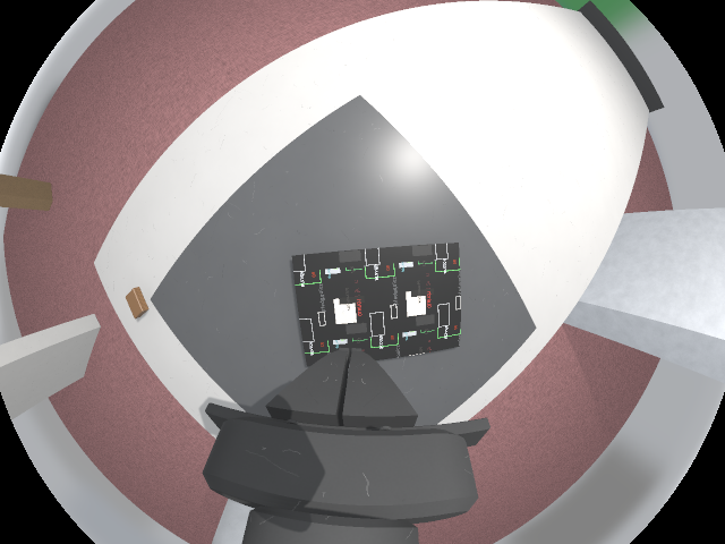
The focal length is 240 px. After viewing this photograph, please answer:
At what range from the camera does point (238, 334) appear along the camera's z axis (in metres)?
0.255

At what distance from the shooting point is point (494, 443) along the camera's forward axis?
106.1 centimetres

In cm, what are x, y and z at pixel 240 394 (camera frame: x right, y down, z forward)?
(-16.4, 16.6, 26.2)

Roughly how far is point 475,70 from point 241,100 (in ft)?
1.150

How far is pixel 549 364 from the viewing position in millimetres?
1039

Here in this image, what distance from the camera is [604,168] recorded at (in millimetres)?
285

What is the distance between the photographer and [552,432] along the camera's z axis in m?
1.130

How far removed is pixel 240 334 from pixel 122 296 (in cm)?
23.1

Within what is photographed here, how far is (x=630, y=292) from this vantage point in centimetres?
52.8

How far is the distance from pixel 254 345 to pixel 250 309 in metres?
0.044

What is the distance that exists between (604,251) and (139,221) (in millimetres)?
810

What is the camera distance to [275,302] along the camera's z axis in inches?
10.06

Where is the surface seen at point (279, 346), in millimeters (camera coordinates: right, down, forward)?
(-99, 88, 260)

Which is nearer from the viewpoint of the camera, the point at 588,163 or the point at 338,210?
the point at 338,210

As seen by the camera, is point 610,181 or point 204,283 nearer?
point 204,283

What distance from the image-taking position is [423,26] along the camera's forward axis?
0.234 m

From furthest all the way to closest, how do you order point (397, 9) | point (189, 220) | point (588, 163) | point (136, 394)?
point (136, 394)
point (397, 9)
point (588, 163)
point (189, 220)
